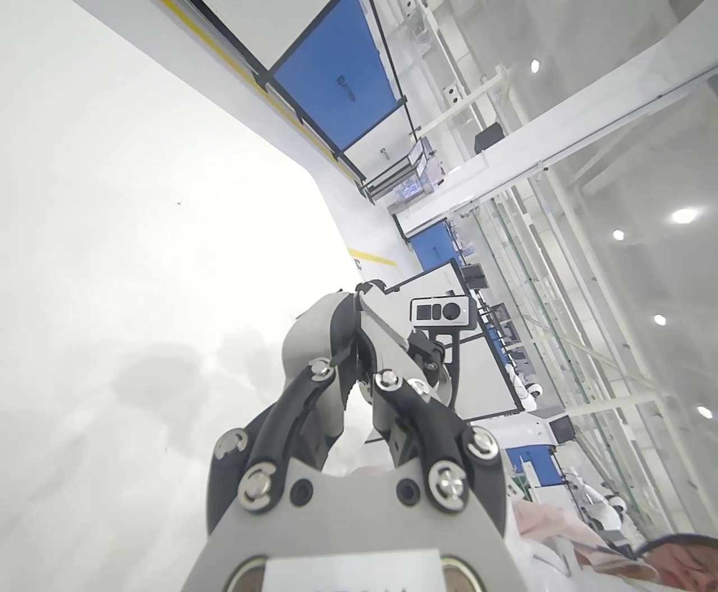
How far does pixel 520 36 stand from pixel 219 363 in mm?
4692

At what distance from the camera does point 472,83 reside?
3350 mm

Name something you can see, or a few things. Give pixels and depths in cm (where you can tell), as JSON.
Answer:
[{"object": "thin black zip tie", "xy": [342, 353]}, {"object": "white table", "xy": [141, 197], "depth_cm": 22.6}]

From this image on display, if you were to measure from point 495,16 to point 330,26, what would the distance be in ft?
10.954

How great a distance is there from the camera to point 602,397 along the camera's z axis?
362.7 centimetres

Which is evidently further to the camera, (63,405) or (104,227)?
(104,227)

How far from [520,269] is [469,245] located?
85.4 centimetres

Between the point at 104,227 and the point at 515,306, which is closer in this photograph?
the point at 104,227

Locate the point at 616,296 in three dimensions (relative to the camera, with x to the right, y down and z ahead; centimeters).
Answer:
(354.1, -4.5, 331.1)

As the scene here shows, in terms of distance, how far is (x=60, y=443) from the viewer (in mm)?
139

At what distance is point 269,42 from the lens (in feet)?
4.304

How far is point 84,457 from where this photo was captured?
14.5 centimetres

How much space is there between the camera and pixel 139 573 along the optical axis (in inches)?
5.80

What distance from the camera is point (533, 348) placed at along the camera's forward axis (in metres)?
3.925

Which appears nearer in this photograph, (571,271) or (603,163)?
(603,163)

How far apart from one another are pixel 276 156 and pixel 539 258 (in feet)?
14.378

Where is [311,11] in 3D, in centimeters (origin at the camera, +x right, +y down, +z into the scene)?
(-19.3, -143.4, 124.4)

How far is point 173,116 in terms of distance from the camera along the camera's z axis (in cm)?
29.4
